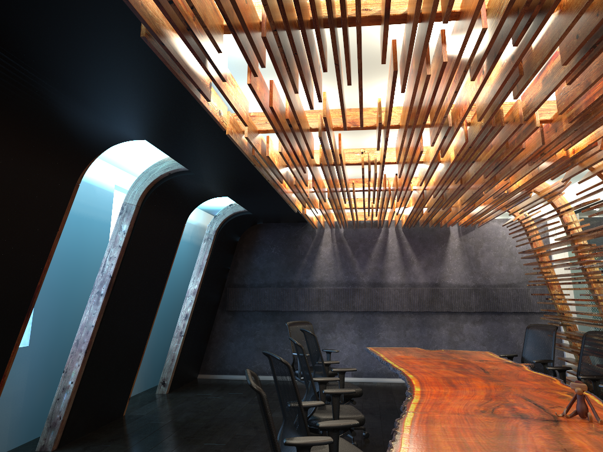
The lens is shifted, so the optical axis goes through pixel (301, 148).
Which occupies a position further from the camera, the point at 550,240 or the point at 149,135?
the point at 550,240

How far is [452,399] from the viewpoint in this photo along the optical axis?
4144mm

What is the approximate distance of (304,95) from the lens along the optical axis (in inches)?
205

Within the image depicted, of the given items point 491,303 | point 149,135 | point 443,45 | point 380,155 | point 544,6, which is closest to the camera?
point 544,6

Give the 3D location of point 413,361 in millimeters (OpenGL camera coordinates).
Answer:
(1394, -2663, -6451)

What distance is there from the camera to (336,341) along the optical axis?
10.1m

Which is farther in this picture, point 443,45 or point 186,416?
point 186,416

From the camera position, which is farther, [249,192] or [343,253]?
[343,253]

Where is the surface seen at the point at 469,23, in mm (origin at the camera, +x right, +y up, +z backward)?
(825, 616, -2535)

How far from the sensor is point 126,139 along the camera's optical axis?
4.83 meters

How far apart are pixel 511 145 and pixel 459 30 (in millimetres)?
2346

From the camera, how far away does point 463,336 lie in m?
9.88

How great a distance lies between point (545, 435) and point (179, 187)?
4.89 m

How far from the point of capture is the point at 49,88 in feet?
12.0

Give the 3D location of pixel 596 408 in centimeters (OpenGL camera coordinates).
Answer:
(220, -194, -385)

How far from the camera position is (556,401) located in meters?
4.10

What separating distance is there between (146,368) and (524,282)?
722cm

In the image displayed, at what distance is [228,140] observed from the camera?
4.90 m

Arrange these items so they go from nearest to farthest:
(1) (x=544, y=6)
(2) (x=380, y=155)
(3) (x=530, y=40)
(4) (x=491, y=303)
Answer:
1. (1) (x=544, y=6)
2. (3) (x=530, y=40)
3. (2) (x=380, y=155)
4. (4) (x=491, y=303)

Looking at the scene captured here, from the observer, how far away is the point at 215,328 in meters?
10.5

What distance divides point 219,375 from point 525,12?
9716 millimetres

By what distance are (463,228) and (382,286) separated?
6.59 feet

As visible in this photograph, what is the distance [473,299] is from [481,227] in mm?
1427
